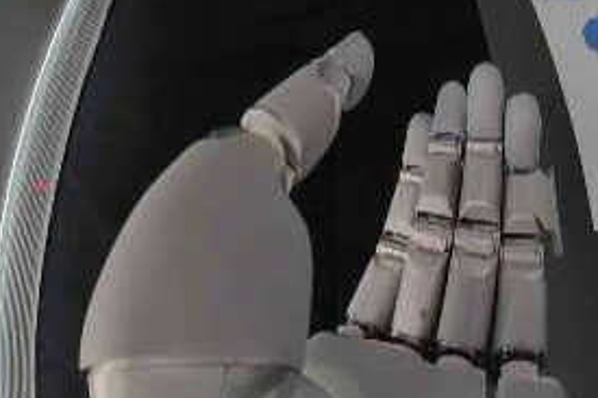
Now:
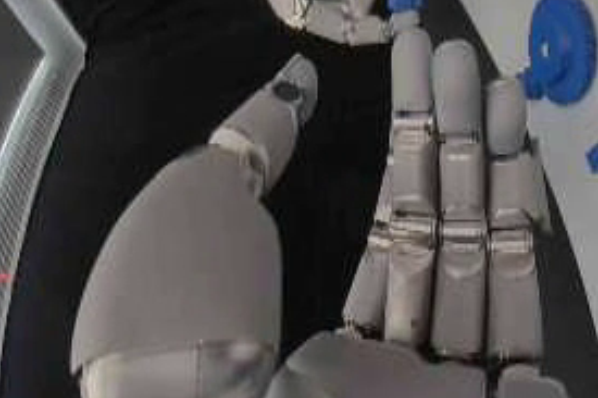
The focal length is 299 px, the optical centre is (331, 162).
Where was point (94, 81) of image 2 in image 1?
out of view
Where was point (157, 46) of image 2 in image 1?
out of view
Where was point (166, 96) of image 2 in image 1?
[203, 8]
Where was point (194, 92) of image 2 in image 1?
[231, 2]
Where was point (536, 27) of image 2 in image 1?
out of view
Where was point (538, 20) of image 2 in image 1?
out of view
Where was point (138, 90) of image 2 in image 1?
[175, 3]
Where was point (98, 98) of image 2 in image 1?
[136, 15]
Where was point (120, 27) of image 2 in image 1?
out of view
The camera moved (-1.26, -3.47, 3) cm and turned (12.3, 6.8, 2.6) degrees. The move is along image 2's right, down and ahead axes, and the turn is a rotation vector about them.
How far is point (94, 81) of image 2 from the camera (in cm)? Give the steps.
Match in image 1: out of view, so can't triangulate
Depth ≈ 155.4 cm
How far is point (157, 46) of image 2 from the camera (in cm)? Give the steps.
Match in image 1: out of view, so can't triangulate
Depth ≈ 146.1 cm
